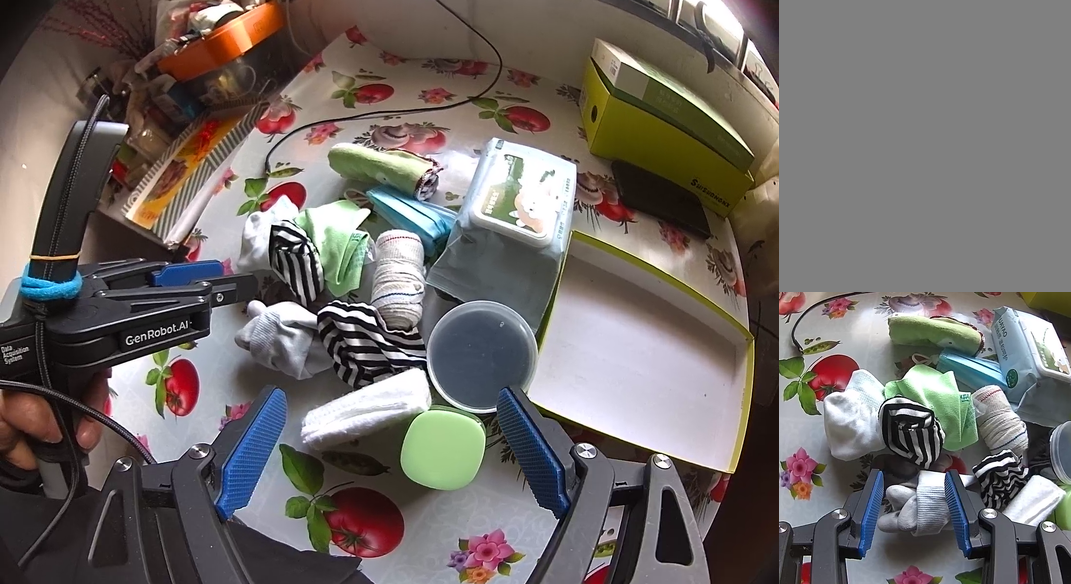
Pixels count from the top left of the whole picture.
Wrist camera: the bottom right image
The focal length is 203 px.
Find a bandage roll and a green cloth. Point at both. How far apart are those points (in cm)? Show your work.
Bandage roll: pixel (1003, 423), depth ≈ 18.7 cm
Green cloth: pixel (940, 403), depth ≈ 19.3 cm
Gap in the image plane ≈ 6.6 cm
Depth gap = 19.3 − 18.7 = 0.6 cm
Distance = √(gap in the image plane² + depth gap²) = √(6.6² + 0.6²) = 6.6 cm
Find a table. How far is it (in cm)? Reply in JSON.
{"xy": [788, 417], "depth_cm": 21.3}
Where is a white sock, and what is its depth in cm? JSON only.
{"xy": [851, 423], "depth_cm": 17.4}
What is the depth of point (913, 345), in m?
0.244
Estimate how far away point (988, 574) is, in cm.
4.8
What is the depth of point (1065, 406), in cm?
20.5
